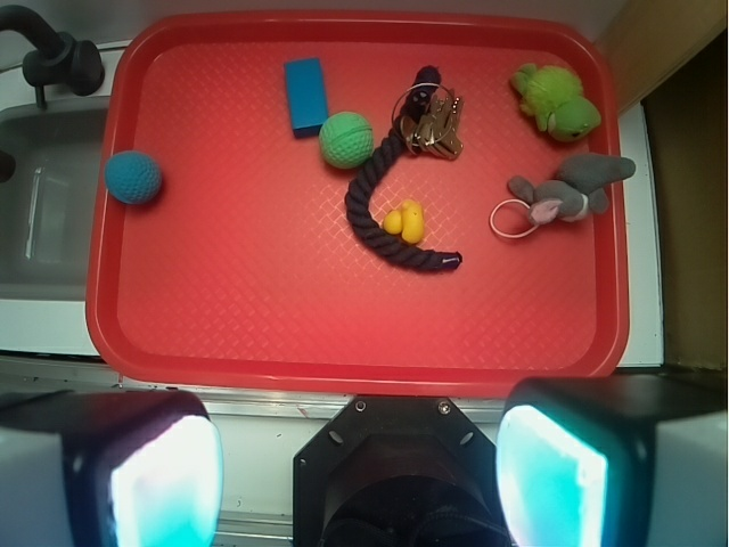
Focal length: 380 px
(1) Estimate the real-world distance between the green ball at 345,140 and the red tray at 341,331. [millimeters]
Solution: 143
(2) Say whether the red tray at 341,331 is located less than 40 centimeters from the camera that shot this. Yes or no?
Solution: yes
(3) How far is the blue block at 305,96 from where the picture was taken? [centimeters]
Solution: 29.8
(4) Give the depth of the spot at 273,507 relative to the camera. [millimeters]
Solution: 287
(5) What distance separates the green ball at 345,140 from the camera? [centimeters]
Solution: 27.8
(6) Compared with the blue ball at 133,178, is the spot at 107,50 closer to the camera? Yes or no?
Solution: no
